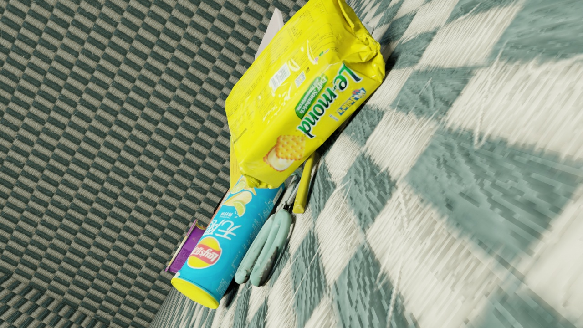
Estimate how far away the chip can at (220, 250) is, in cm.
60.3
